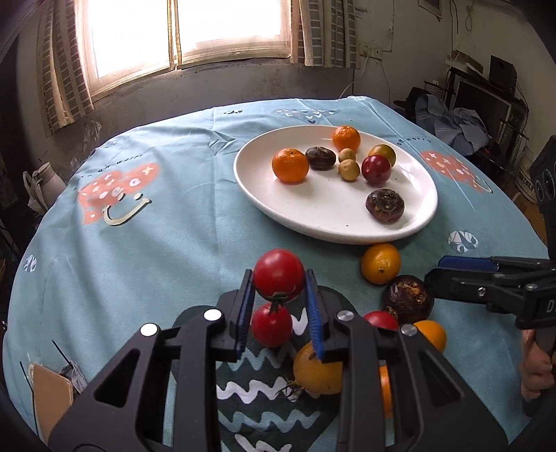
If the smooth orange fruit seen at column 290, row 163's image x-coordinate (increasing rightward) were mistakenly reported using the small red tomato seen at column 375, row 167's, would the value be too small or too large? too large
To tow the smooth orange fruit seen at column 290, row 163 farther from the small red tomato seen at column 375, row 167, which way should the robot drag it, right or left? left
